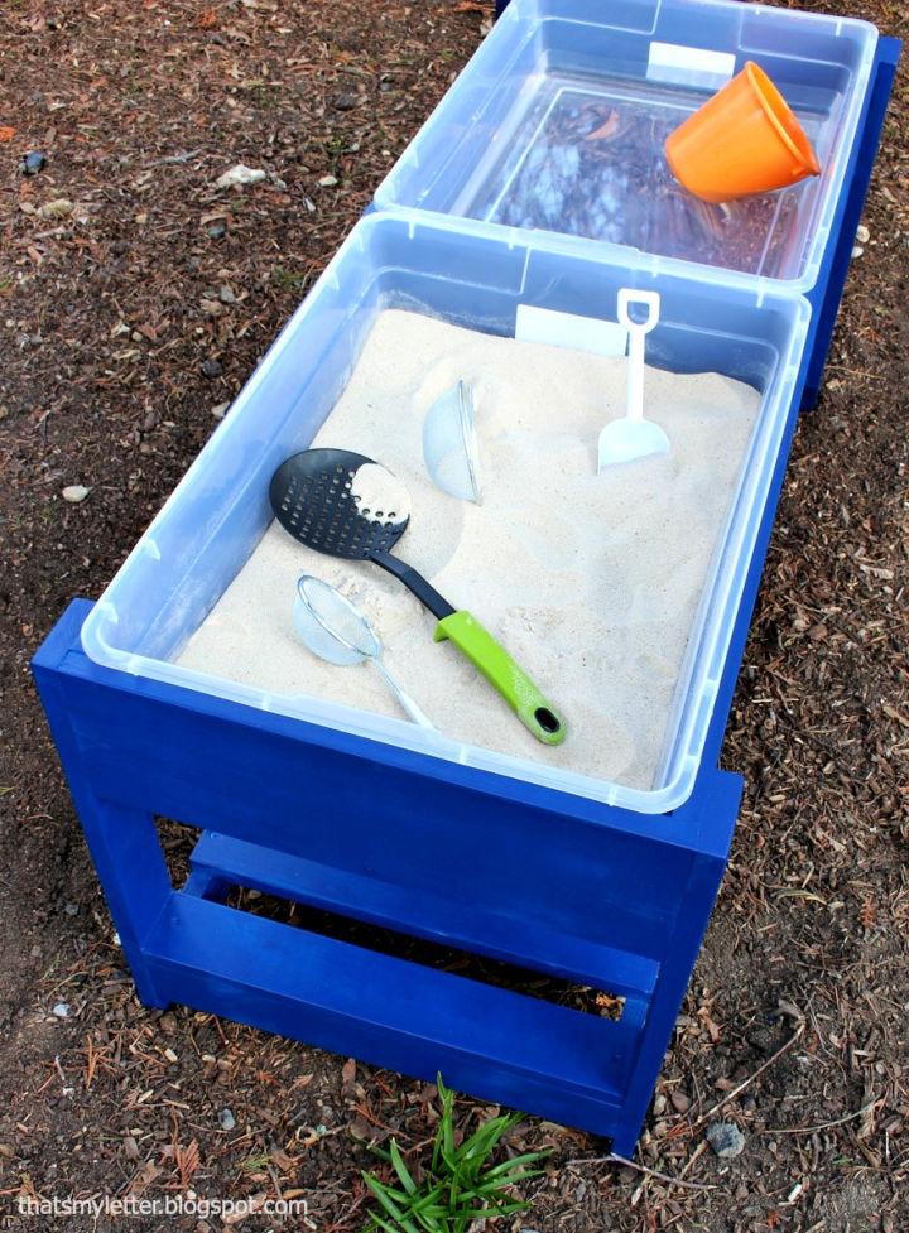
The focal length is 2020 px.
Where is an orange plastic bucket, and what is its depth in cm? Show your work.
Location: (741, 141)
Opposite edges: (669, 165), (798, 123)
Size in pixels = sqrt((798 - 669)^2 + (165 - 123)^2) = 136 px
Actual size: about 16.2 cm
Distance = focal length * actual size / size in pixels = 2020 * 16.2 / 136 = 240.6 cm
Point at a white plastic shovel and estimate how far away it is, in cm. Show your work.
Location: (634, 422)
Opposite edges: (629, 461), (640, 292)
Size in pixels = sqrt((640 - 629)^2 + (461 - 292)^2) = 169 px
Actual size: about 17.6 cm
Distance = focal length * actual size / size in pixels = 2020 * 17.6 / 169 = 210.4 cm
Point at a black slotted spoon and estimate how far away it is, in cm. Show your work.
Location: (373, 538)
Opposite edges: (292, 457), (564, 735)
Size in pixels = sqrt((564 - 292)^2 + (735 - 457)^2) = 389 px
Actual size: about 38.6 cm
Distance = focal length * actual size / size in pixels = 2020 * 38.6 / 389 = 200.4 cm
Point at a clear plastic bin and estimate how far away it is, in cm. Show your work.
Location: (320, 380)
Opposite edges: (92, 612), (804, 340)
Size in pixels = sqrt((804 - 92)^2 + (612 - 340)^2) = 762 px
Actual size: about 77.5 cm
Distance = focal length * actual size / size in pixels = 2020 * 77.5 / 762 = 205.4 cm
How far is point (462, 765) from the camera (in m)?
1.703
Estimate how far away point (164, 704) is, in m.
1.731
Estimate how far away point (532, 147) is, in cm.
258.1
